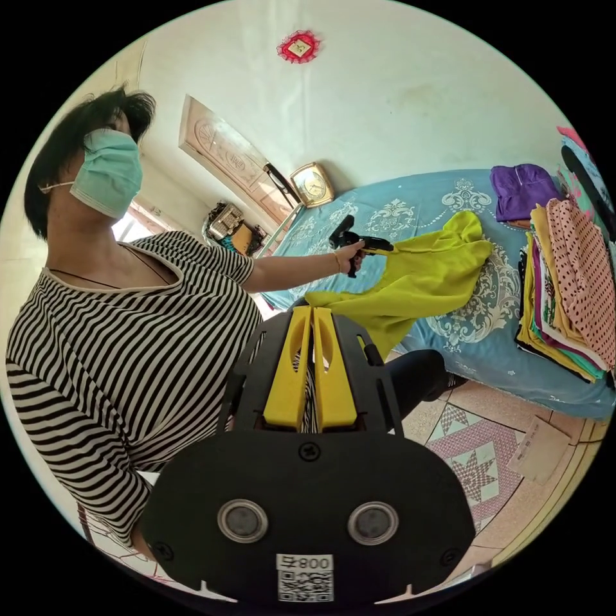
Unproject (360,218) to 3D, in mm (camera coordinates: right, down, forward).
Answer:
(400, -684, 1255)

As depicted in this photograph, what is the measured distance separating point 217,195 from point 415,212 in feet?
12.486

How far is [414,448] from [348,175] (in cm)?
202.0

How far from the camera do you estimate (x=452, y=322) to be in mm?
518

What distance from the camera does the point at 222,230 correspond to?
3156mm

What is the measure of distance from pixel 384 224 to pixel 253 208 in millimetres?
2871

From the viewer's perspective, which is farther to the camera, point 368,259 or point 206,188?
point 206,188

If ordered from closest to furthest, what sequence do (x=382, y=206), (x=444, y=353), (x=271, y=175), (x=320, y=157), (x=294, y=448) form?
(x=294, y=448) < (x=444, y=353) < (x=382, y=206) < (x=320, y=157) < (x=271, y=175)

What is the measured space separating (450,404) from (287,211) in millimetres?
3267

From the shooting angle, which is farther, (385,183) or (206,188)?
(206,188)

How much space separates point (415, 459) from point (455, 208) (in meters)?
1.215

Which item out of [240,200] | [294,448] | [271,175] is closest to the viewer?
[294,448]

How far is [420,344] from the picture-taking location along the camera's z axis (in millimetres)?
637

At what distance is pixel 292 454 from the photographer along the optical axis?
0.043 m

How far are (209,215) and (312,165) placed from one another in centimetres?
261.5

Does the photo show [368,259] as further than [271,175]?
No

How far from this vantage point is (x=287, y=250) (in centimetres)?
178.8

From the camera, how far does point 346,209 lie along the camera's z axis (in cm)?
145.7

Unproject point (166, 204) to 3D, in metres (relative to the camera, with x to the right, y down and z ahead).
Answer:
(-3.349, -2.483, 3.076)

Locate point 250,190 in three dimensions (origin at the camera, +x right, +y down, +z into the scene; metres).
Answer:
(-1.023, -2.088, 2.729)

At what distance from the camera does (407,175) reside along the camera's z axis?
1132 mm

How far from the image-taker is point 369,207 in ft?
4.122

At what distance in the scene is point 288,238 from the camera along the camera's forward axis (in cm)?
193.2
